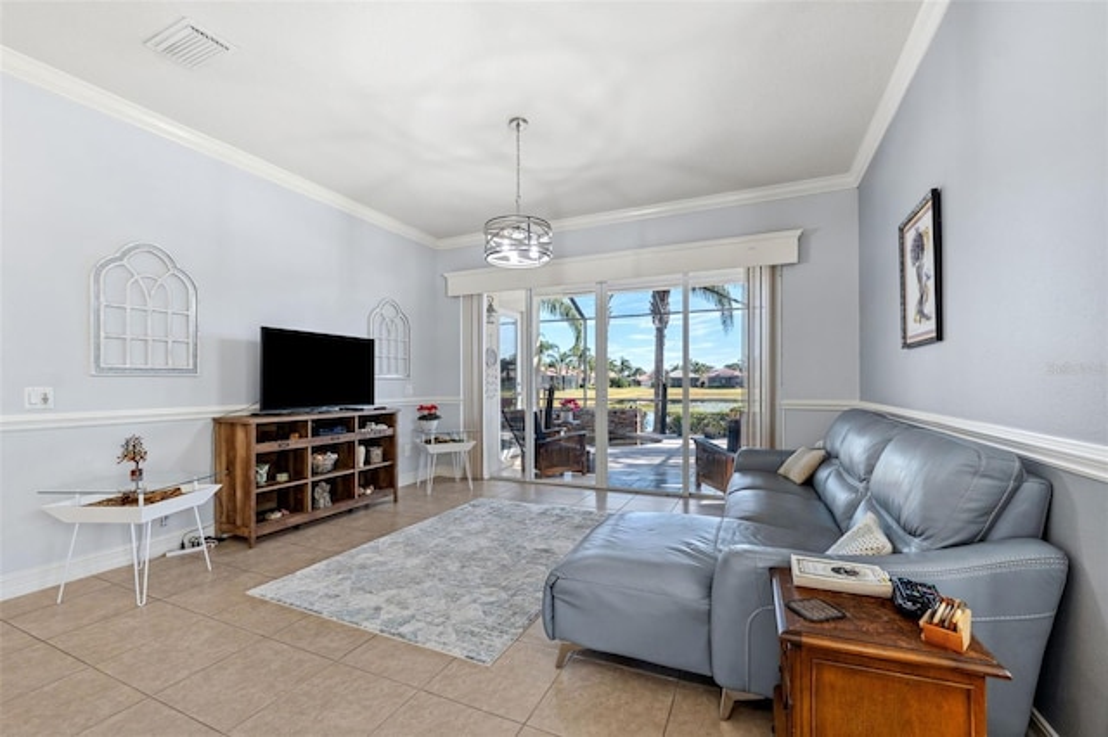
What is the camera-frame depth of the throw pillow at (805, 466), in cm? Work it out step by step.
Opposite edges: (819, 448), (792, 482)
Physical size across the view ≈ 31.3 cm
Size in pixels = √((819 - 792)² + (482 - 448)²) = 43 px
Focal length ≈ 470 px
Distance from the camera = focal length × physical size / size in pixels = 470 × 31.3 / 43 = 342.1 cm
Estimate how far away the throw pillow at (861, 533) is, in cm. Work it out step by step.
Opposite edges: (826, 551), (893, 551)
Physical size across the view ≈ 23.7 cm
Size in pixels = 893 - 826 = 67 px
Distance from the camera = focal length × physical size / size in pixels = 470 × 23.7 / 67 = 166.3 cm
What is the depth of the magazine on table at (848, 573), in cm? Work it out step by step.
Opposite edges: (790, 569), (892, 583)
Physical size across the view ≈ 29.2 cm
Size in pixels = √((892 - 790)² + (583 - 569)²) = 103 px
Distance from the camera = focal length × physical size / size in pixels = 470 × 29.2 / 103 = 133.2 cm
